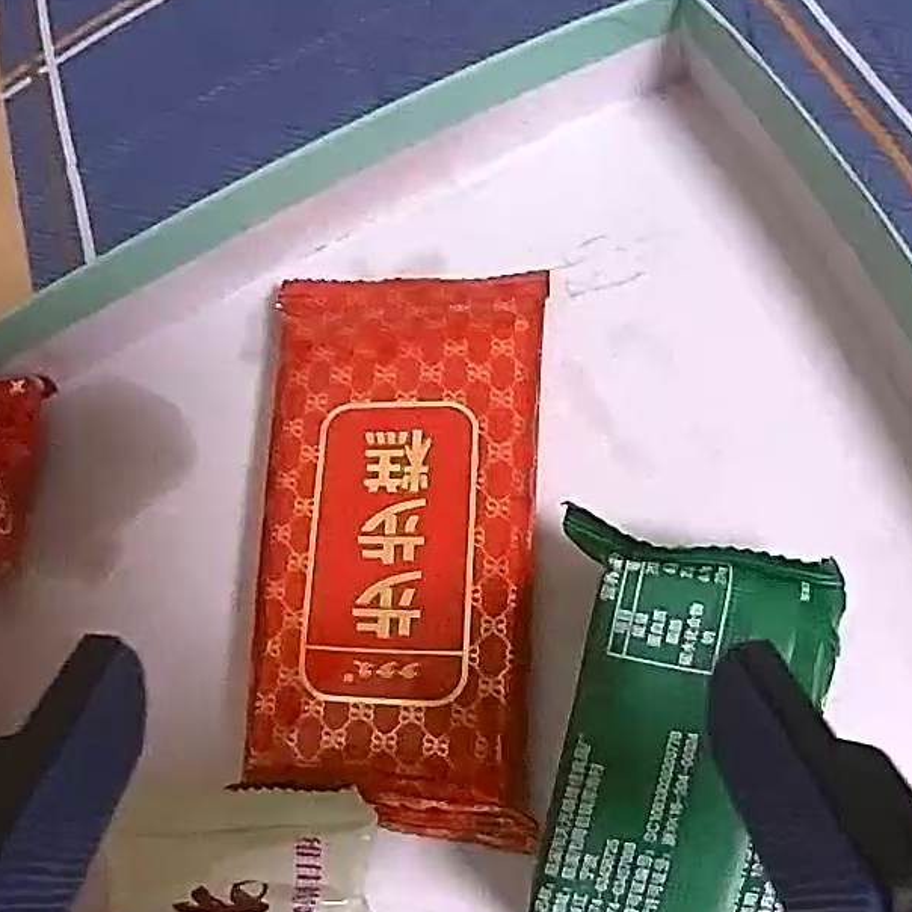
Operator: Would turning the camera left swing it toward or away from the white packet located at (237, 897)?
Robot: Toward
Operator: After turning the picture upside down, would the green packet located at (648, 878) end up nearer the top edge than the red packet located at (388, 645)?
Robot: Yes
Operator: If I'm looking into the lens and want the white packet located at (237, 897) moved next to the green packet located at (648, 878), do I move it to my right or left?
Robot: Left
Operator: If a person described the red packet located at (388, 645) as being to the left of the green packet located at (648, 878) here, did they make an error?
Robot: No
